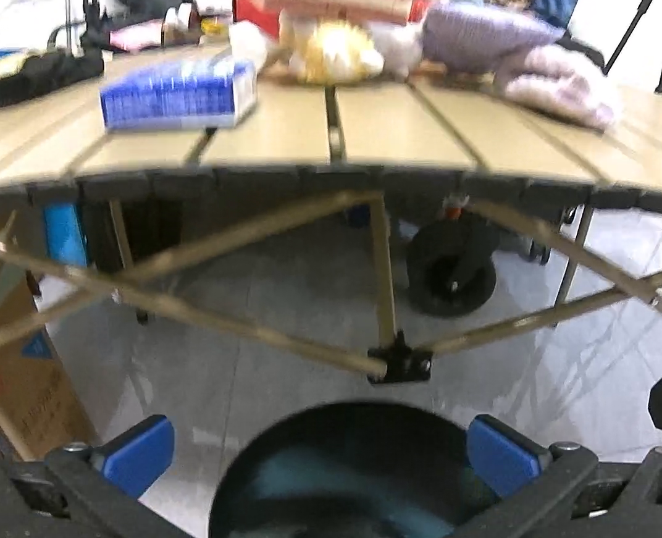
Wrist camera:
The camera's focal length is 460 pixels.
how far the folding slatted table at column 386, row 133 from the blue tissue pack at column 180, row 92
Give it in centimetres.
10.0 centimetres
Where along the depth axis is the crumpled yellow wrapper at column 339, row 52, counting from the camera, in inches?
10.5 inches
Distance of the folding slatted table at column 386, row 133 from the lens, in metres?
0.203 metres
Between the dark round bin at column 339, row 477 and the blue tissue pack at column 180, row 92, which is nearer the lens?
the blue tissue pack
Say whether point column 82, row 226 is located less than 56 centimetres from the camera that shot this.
no
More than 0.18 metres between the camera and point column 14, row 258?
yes
